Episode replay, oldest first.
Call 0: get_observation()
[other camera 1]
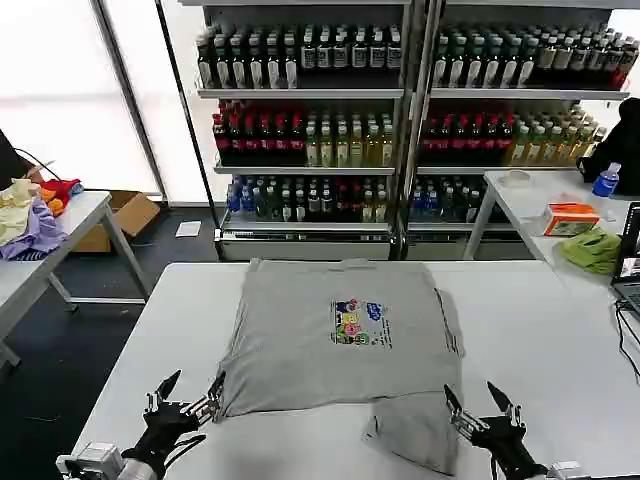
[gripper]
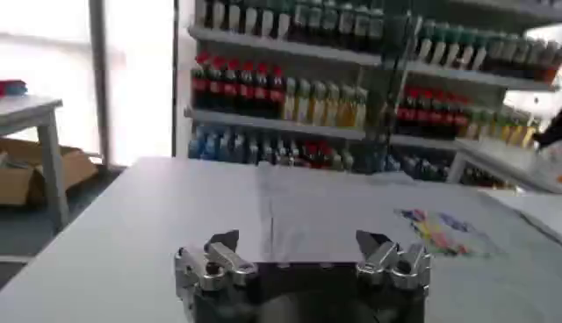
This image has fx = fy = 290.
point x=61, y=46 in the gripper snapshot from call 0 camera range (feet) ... 6
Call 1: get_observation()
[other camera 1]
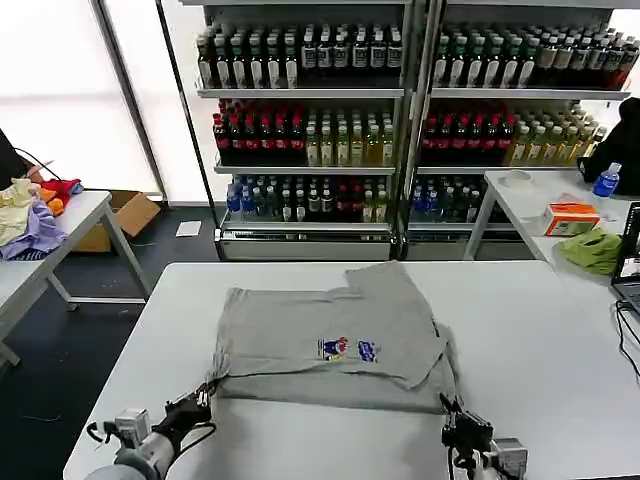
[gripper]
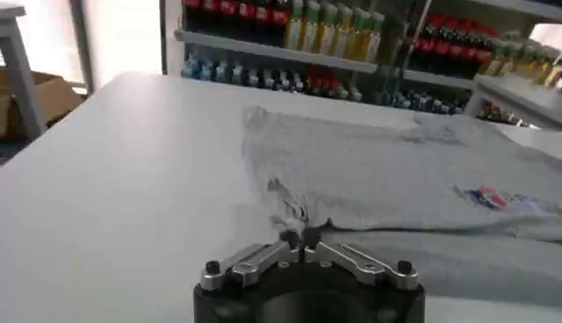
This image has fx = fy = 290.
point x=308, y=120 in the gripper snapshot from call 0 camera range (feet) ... 5
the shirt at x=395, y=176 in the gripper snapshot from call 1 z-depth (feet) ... 1
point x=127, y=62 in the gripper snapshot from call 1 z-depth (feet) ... 6
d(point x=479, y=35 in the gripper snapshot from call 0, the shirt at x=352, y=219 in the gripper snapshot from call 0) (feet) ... 5
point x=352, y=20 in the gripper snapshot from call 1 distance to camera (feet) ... 4
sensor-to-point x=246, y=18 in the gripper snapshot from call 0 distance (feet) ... 4
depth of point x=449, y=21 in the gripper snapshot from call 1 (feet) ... 4
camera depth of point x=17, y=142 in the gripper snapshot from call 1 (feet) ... 5
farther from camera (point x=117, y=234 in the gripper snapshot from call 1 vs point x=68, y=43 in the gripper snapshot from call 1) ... point x=68, y=43 in the gripper snapshot from call 1
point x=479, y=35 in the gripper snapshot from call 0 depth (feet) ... 5
